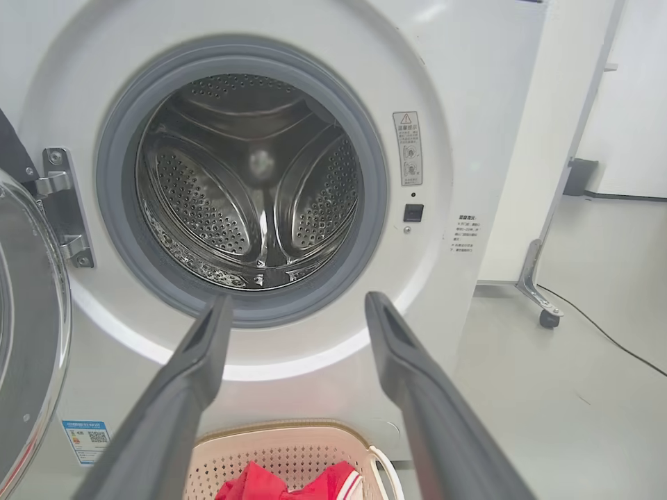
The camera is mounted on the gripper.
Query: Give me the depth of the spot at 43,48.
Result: about 0.289 m
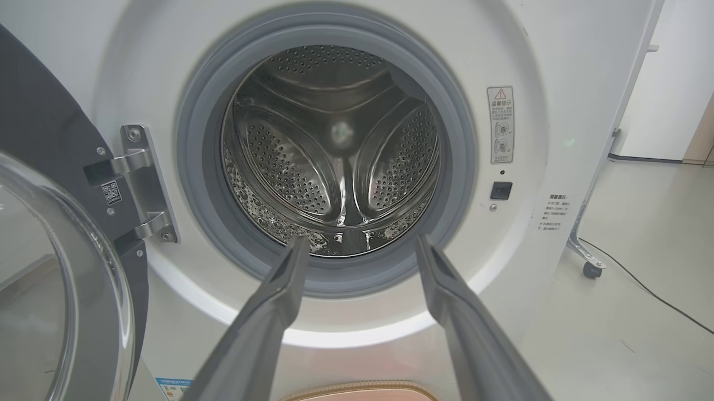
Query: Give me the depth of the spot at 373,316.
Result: about 0.394 m
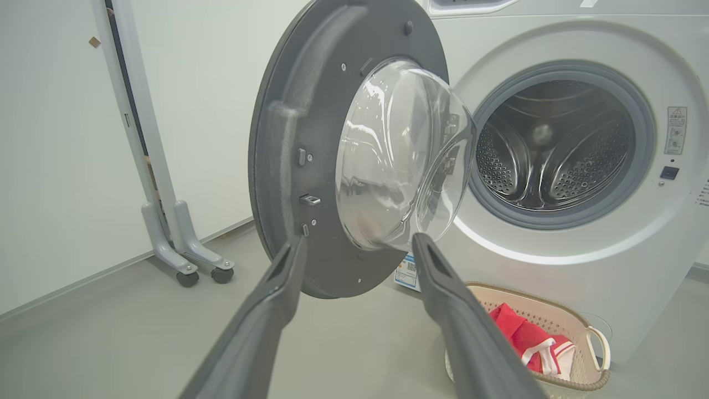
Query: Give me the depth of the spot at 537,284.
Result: about 0.606 m
